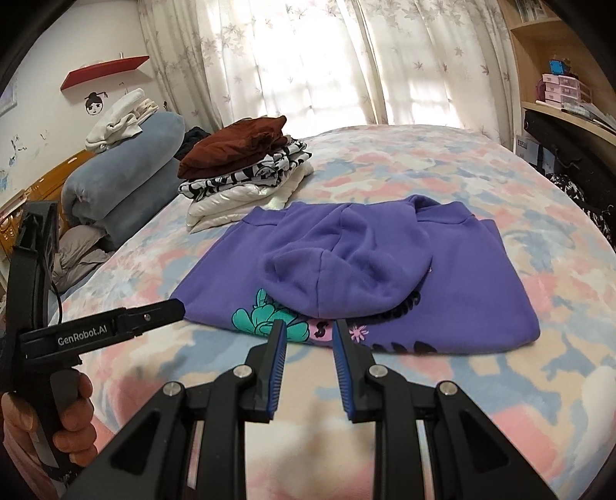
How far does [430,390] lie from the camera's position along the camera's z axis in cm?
6.4

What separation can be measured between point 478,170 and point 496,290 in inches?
19.15

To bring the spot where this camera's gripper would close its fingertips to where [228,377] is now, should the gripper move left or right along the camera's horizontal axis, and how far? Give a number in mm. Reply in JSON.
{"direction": "left", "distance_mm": 27}

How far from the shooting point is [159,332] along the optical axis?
0.294m

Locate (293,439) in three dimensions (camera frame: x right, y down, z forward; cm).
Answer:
(-1.3, 15.2, 16.2)

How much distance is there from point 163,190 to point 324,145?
766 millimetres

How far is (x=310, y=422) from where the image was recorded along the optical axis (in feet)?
0.569

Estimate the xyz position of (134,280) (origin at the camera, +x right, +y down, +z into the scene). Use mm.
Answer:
(-415, 39, 448)

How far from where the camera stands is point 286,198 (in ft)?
1.847

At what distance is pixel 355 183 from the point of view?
1.882ft

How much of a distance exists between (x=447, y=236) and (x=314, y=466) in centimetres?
35.5

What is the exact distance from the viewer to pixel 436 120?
3.476 feet

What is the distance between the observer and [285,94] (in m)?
1.181

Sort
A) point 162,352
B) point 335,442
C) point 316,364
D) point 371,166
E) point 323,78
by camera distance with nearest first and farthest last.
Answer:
point 335,442 → point 316,364 → point 162,352 → point 371,166 → point 323,78

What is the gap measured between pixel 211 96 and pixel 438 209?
1535mm

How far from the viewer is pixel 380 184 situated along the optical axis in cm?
54.4

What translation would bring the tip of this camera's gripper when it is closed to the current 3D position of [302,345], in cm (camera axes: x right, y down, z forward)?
(-0.7, 5.2, 11.6)

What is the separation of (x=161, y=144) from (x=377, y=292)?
101.5cm

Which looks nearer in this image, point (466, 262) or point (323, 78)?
point (466, 262)

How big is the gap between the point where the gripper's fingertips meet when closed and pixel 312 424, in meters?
0.113

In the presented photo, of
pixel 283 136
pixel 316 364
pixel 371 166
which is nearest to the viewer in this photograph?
pixel 316 364

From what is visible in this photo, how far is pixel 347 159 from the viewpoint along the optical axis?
0.726 meters

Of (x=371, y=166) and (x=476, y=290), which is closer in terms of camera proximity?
(x=476, y=290)

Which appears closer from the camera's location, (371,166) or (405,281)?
(405,281)

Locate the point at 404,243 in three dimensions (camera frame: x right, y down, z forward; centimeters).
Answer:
(12.6, -2.8, 29.0)

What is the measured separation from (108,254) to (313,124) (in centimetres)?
133.4

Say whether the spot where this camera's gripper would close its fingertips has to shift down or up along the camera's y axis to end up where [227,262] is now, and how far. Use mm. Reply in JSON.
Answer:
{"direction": "up", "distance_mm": 40}
